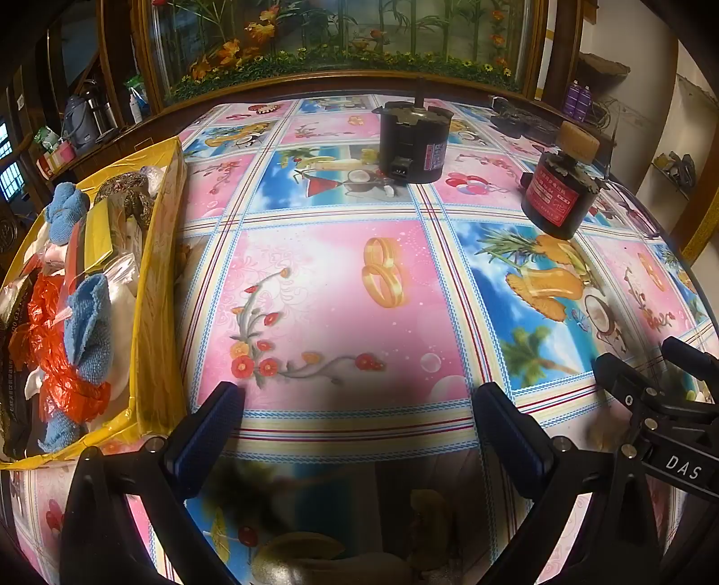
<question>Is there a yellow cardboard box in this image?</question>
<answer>yes</answer>
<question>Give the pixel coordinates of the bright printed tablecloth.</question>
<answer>(324,279)</answer>
